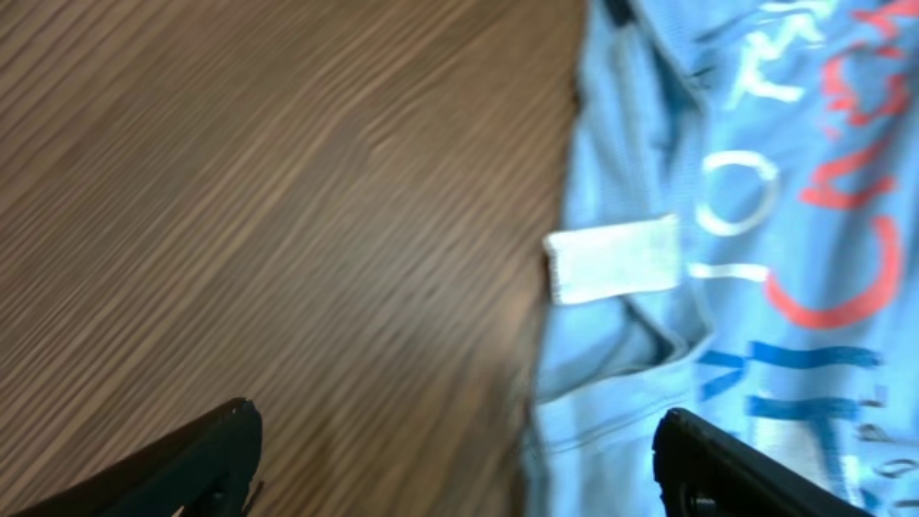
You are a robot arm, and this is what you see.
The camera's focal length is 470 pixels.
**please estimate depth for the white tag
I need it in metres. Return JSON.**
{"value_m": 0.171}

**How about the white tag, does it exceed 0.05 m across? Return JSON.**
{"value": false}

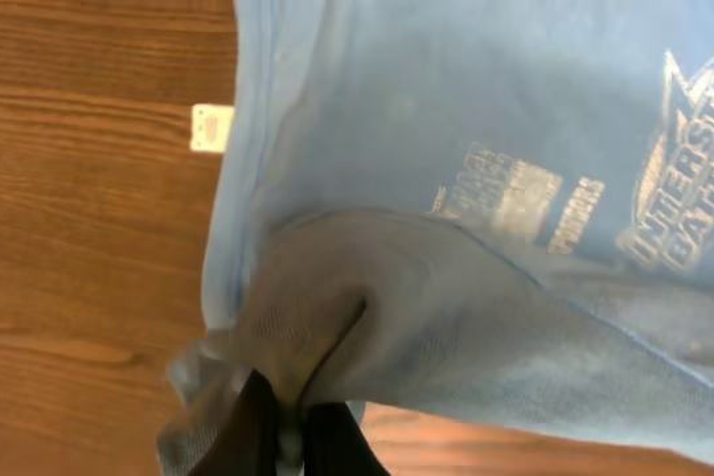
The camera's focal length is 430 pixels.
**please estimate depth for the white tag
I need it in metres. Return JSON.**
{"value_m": 0.246}

